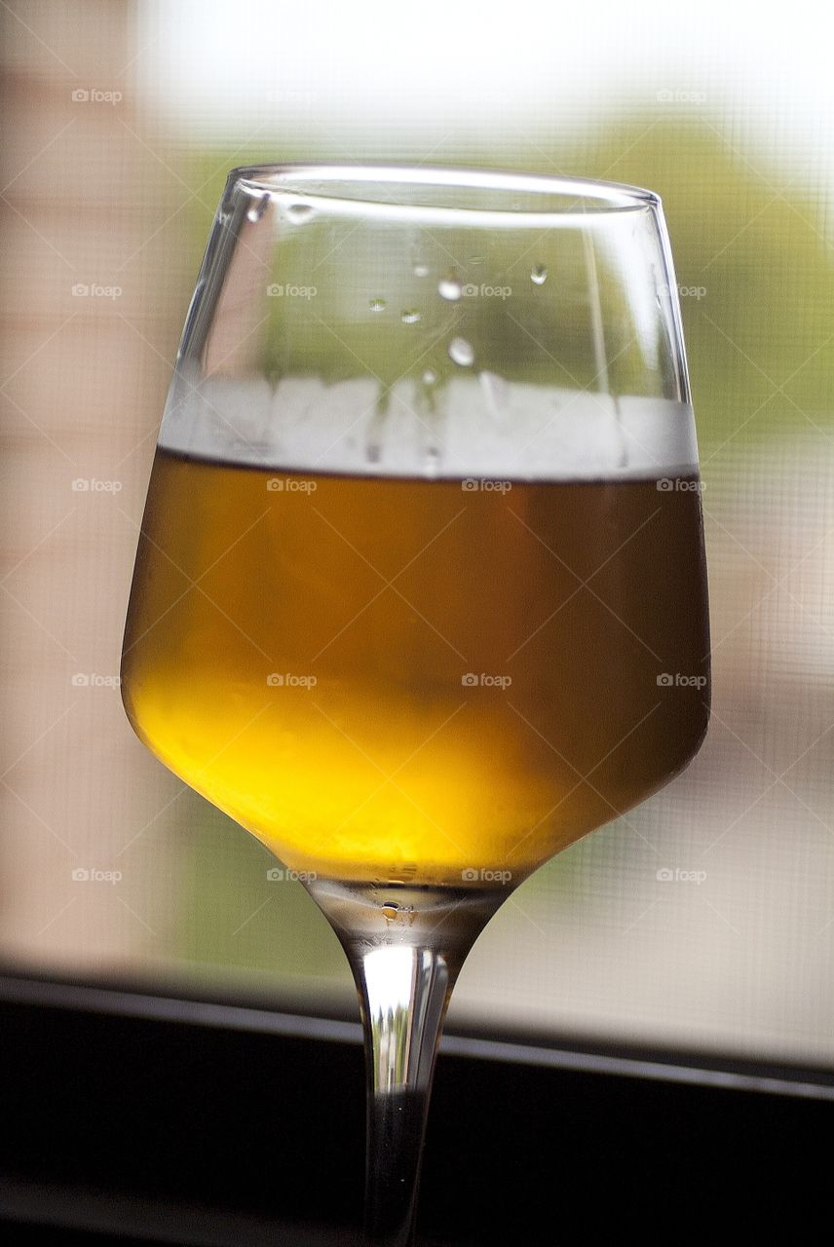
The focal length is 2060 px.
The real-world length of the glass rim comes to approximately 63 mm.
A ruler laid along the amber liquid would read about 83 mm.
Edge to edge, the glass of beer at (422, 562) spans 81 mm.
distance from the glass rim at (449, 179) to the white foam head at (429, 428) is roughly 38 mm
The longest visible dimension of the white foam head is 76 mm.
